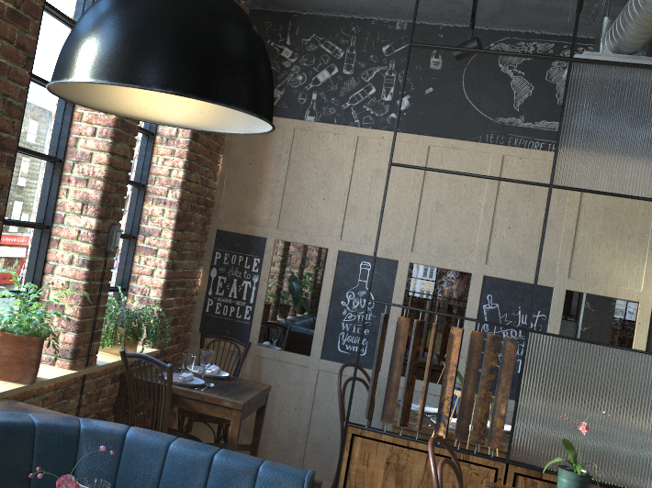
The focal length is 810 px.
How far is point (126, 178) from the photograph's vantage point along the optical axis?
417 centimetres

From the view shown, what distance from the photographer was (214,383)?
15.9 feet

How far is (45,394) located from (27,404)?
0.50 metres

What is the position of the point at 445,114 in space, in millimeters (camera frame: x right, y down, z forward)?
(811, -897, 5729)

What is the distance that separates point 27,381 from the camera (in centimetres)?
341

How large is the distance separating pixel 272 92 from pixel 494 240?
13.3 ft

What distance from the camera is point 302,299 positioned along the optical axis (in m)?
5.80

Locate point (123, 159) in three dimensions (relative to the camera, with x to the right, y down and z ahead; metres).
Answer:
(-1.05, -0.44, 4.11)

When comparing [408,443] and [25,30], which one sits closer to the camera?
[25,30]

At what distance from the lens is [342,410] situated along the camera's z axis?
5301mm

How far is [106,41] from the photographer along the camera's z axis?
157 centimetres

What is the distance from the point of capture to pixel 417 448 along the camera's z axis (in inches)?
154

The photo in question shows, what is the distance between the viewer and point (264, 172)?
5.86 m

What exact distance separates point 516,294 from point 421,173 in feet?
3.31

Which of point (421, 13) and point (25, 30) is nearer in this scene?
point (25, 30)

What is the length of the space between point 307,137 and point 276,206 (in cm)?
55

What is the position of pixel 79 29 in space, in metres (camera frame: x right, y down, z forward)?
(-0.52, -0.45, 1.64)

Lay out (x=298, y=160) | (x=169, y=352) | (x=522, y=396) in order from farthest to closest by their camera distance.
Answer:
(x=298, y=160), (x=169, y=352), (x=522, y=396)

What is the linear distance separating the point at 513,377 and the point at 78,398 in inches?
114

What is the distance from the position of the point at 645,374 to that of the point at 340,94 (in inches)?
113

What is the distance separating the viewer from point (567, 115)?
3912mm

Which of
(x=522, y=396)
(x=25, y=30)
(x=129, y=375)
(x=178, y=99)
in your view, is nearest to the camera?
(x=178, y=99)

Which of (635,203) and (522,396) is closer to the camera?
(522,396)
